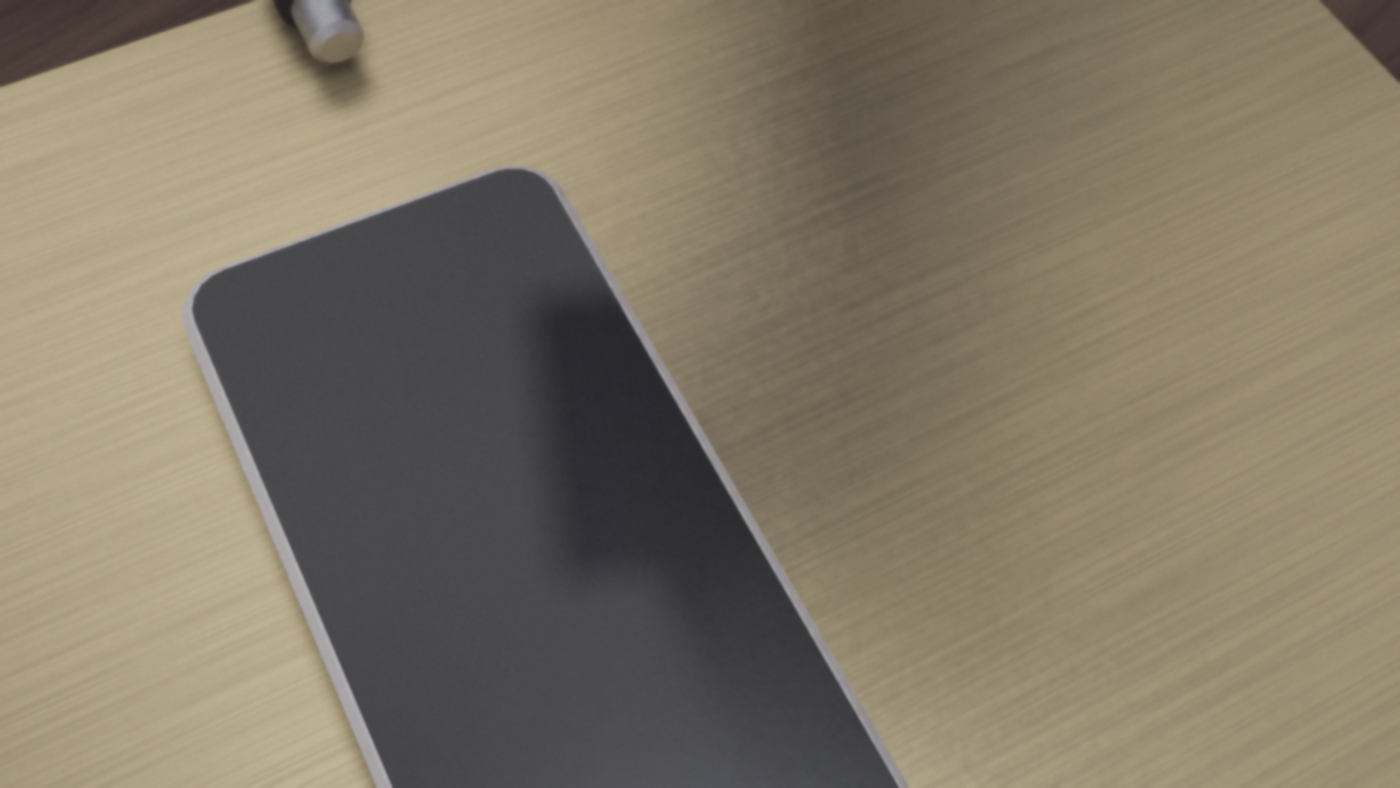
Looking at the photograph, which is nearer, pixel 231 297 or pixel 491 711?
pixel 491 711

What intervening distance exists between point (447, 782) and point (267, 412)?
74 millimetres

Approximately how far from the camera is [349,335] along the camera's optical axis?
0.964 feet

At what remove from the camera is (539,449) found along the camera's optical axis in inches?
11.17

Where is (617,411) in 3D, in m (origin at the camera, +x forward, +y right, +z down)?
(0.288, -0.014, 0.003)

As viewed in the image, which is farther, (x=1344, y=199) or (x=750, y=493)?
(x=1344, y=199)

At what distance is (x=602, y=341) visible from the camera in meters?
0.295

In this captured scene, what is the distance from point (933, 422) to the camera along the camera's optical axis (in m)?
0.299

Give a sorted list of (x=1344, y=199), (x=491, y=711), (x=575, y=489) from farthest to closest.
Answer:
(x=1344, y=199)
(x=575, y=489)
(x=491, y=711)

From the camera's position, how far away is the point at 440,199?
1.017 feet

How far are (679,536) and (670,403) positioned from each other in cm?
2.6

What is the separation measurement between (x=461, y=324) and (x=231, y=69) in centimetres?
8.4

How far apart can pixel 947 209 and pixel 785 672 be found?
10.6cm

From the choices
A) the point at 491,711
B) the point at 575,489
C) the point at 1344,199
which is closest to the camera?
the point at 491,711

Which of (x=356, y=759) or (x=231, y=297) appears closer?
(x=356, y=759)

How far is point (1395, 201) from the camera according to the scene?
13.01 inches

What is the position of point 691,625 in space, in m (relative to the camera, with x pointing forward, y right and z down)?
(0.268, -0.001, 0.037)

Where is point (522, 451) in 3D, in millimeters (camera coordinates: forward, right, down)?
(283, -30, 10)

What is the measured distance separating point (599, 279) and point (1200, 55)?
0.140m

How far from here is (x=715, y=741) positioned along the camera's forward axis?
0.848ft

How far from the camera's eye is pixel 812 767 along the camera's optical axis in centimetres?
25.7

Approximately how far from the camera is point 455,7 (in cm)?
34.6

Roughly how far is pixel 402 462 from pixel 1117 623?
0.406 feet
